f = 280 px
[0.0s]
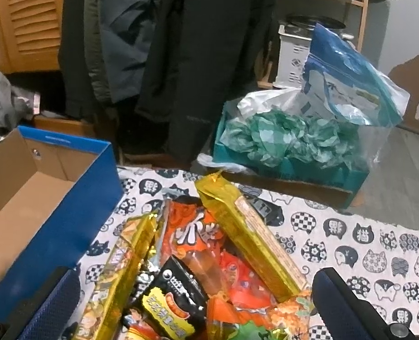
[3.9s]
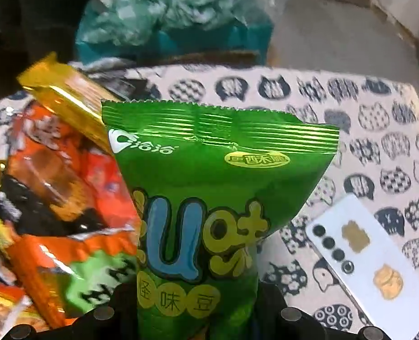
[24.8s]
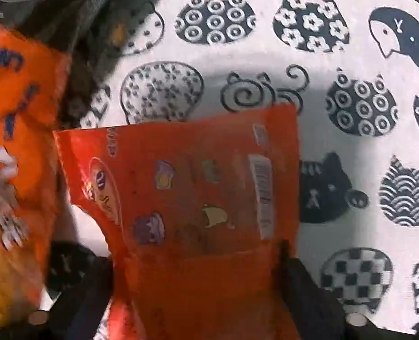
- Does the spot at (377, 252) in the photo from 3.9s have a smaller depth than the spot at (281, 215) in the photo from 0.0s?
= yes
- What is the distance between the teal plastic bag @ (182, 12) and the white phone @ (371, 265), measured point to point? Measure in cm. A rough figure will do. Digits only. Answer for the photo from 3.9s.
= 42
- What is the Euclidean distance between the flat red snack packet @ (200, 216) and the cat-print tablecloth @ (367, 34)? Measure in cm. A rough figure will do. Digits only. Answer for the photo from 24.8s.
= 13
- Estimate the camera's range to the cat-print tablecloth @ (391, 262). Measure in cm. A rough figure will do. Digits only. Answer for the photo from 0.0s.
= 36
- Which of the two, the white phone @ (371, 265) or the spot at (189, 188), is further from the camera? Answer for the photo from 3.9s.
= white phone @ (371, 265)
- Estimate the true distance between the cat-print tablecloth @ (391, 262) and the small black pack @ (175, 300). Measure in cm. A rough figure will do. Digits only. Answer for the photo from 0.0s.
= 34
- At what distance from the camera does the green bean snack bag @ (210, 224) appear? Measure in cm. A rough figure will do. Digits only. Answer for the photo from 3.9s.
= 7
